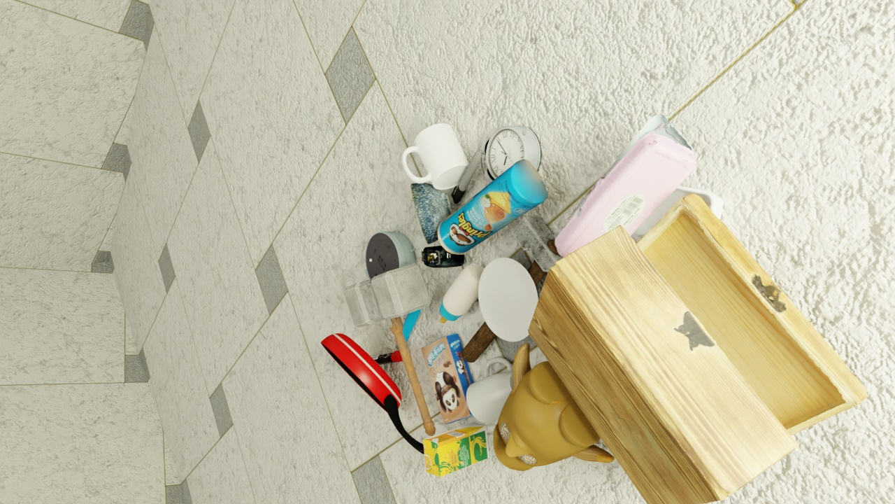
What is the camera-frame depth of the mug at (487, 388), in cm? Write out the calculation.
Edge pixels: (505, 358), (476, 421)
Actual size across the line of sight ≈ 11.6 cm
Apparent size = √((505 − 476)² + (421 − 358)²) = 69 px
Focal length ≈ 640 px
Depth = focal length × actual size / apparent size = 640 × 11.6 / 69 = 107.6 cm
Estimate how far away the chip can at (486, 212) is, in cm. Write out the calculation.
Edge pixels: (439, 242), (540, 175)
Actual size across the line of sight ≈ 19.2 cm
Apparent size = √((540 − 439)² + (242 − 175)²) = 121 px
Depth = focal length × actual size / apparent size = 640 × 19.2 / 121 = 101.6 cm
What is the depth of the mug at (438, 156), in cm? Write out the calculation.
Edge pixels: (400, 160), (467, 160)
Actual size across the line of sight ≈ 11.7 cm
Apparent size = 467 − 400 = 67 px
Depth = focal length × actual size / apparent size = 640 × 11.7 / 67 = 111.8 cm
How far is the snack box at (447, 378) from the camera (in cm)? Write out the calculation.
Edge pixels: (439, 339), (463, 418)
Actual size across the line of sight ≈ 15.4 cm
Apparent size = √((463 − 439)² + (418 − 339)²) = 83 px
Depth = focal length × actual size / apparent size = 640 × 15.4 / 83 = 118.7 cm
